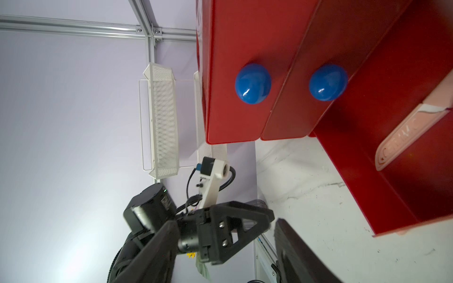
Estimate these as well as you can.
**Q: lateral offset of the blue knob at <253, 81> from the end effector's fingertips. In centimetres, please.**
2.3 right

**How far must you still advance to be level with the blue knob at <253, 81> (centimetres)? Digits only.**
6.9

**How far vertically does the blue knob at <253, 81> sit from the gripper's forward line, in the gripper's own frame (centimetres)?**
6.9 up

